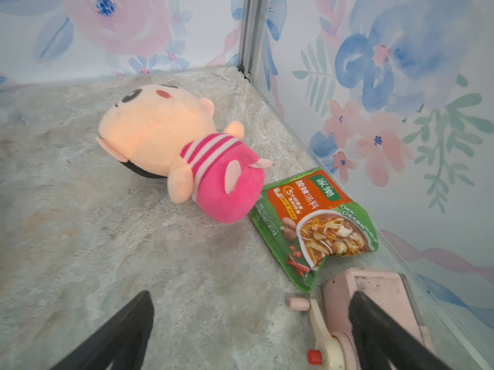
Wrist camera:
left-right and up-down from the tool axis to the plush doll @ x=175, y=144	left: 3.2 in and up: 1.1 in
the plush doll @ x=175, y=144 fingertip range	6.6 in
